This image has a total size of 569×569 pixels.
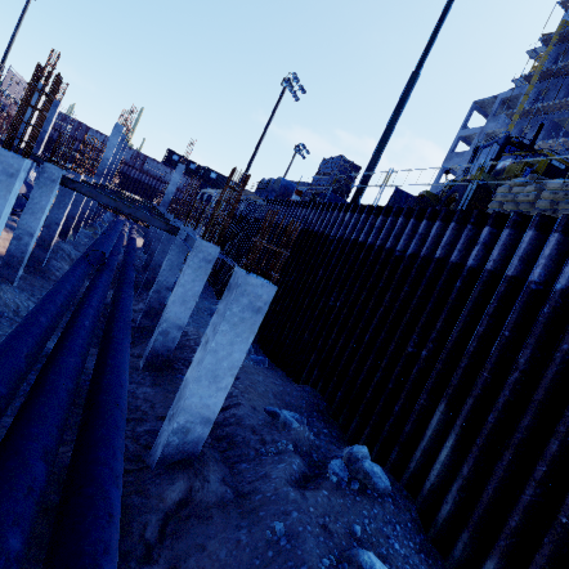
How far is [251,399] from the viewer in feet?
32.2

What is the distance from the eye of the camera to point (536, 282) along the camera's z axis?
7130 millimetres

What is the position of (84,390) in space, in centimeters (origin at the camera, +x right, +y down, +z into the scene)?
(-465, 245, 947)

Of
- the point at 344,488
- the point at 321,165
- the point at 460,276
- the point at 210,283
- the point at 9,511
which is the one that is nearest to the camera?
the point at 9,511

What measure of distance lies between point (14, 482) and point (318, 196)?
17719 mm

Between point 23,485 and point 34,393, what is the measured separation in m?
2.13

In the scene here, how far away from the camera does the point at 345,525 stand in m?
6.20

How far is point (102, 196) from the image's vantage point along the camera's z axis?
14.8m

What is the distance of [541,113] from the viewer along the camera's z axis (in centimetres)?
3992

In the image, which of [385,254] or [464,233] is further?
[385,254]

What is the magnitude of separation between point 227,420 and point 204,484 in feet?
7.66

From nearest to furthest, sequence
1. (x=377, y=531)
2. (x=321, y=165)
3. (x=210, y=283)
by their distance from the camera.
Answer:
(x=377, y=531), (x=321, y=165), (x=210, y=283)

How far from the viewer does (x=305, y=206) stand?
1773 cm

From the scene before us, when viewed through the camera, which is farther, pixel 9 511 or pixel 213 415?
pixel 213 415

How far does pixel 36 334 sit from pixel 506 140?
14.5 m

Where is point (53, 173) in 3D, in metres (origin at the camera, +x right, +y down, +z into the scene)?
(-7.91, -3.81, 13.90)

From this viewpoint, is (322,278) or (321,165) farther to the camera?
(321,165)

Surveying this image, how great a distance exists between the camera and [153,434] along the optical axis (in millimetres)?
8142

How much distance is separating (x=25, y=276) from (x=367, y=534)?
1634cm

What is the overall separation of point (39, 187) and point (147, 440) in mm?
10379

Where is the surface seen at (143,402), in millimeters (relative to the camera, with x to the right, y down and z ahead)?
(-3215, 2673, 9324)

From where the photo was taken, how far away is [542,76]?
134 feet

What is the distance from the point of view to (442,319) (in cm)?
859
